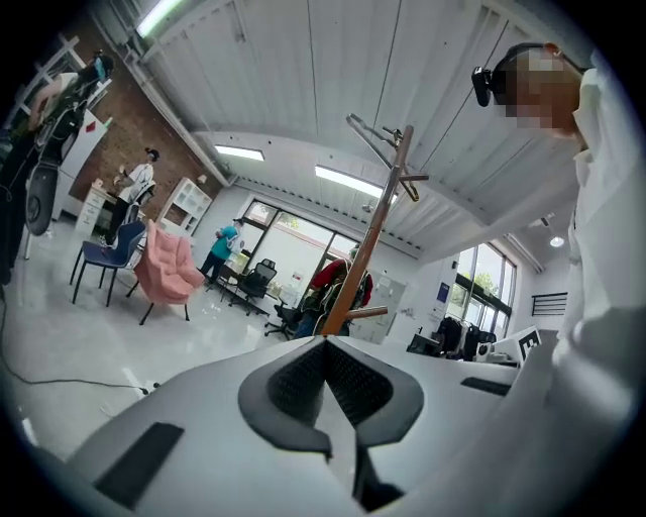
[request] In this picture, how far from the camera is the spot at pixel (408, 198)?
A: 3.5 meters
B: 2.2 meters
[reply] B
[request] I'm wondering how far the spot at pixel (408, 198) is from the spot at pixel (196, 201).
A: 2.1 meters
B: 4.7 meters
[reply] B
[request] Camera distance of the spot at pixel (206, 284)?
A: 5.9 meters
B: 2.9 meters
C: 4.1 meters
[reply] B
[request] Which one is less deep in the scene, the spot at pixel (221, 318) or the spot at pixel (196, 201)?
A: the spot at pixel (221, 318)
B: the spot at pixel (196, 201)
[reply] A
